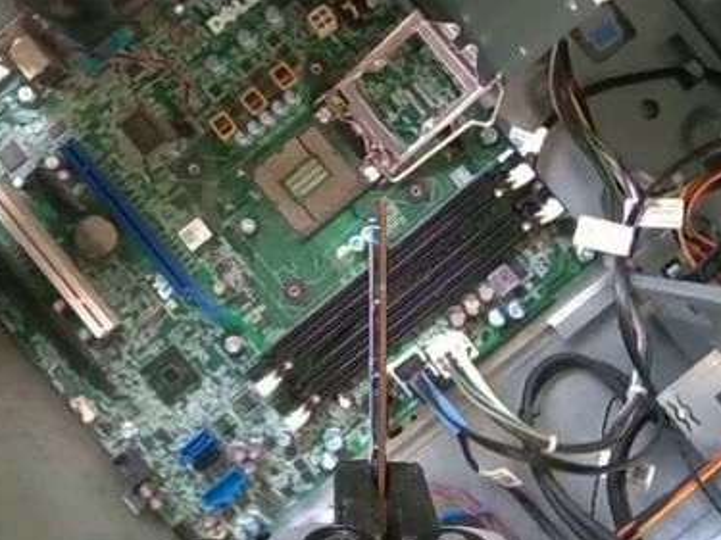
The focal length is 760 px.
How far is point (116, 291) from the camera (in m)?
0.363
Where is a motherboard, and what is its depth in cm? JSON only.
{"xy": [156, 214], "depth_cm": 36.2}
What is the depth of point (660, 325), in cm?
37.2
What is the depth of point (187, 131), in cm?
35.5
